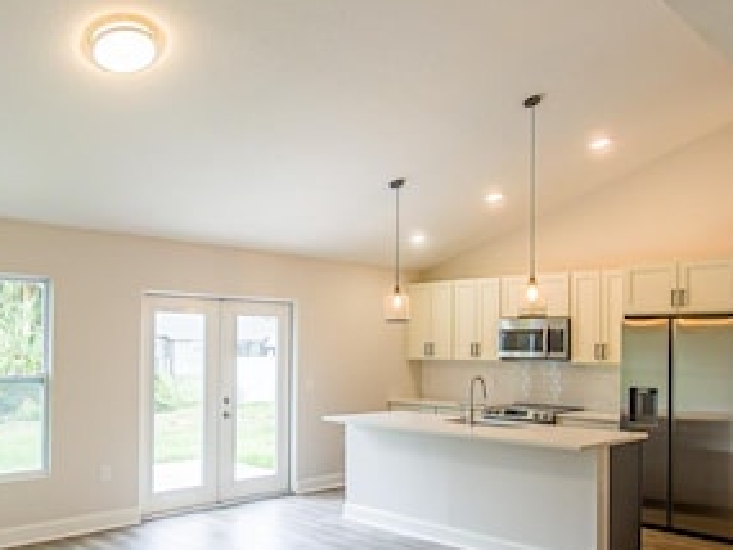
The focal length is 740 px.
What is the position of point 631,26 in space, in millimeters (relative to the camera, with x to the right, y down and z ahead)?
(1436, -1354, 4384)

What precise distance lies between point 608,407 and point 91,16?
5590mm

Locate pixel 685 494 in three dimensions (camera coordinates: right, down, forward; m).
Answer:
(2.44, 1.72, 5.91)

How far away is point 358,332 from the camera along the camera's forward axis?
311 inches

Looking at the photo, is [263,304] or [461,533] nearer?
[461,533]

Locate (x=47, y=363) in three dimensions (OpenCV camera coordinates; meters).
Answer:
(-2.43, 0.67, 5.40)

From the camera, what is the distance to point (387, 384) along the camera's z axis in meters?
8.16

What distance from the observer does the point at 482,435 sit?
198 inches

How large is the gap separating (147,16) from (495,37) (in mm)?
1853

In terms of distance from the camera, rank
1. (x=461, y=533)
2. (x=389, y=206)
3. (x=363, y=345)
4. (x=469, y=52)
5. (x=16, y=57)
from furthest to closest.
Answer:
(x=363, y=345)
(x=389, y=206)
(x=461, y=533)
(x=469, y=52)
(x=16, y=57)

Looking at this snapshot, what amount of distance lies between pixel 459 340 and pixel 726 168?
2.80m

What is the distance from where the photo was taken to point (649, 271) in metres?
6.40

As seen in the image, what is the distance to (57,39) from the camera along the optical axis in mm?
3424

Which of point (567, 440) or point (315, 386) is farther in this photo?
point (315, 386)

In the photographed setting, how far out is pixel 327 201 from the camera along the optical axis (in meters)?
6.06

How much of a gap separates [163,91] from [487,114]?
7.22 ft

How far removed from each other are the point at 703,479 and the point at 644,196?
8.19 feet

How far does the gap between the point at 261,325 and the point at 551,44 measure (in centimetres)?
382

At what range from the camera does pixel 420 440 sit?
5690 millimetres

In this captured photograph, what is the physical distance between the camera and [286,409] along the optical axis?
23.7ft

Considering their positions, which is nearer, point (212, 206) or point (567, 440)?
point (567, 440)

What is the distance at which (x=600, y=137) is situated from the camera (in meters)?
6.00

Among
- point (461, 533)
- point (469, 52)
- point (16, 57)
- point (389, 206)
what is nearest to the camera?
point (16, 57)
